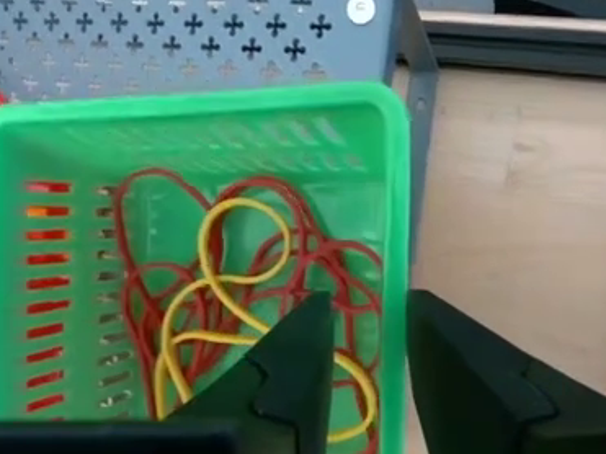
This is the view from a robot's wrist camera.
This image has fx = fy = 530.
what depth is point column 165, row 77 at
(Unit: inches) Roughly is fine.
About 8 in.

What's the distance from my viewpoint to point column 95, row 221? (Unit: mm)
About 158 mm.

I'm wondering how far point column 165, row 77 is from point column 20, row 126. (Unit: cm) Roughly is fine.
About 7 cm.

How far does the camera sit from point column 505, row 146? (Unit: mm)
About 280 mm.

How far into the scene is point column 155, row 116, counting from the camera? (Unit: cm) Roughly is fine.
About 12 cm.

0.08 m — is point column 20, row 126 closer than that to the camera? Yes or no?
No.

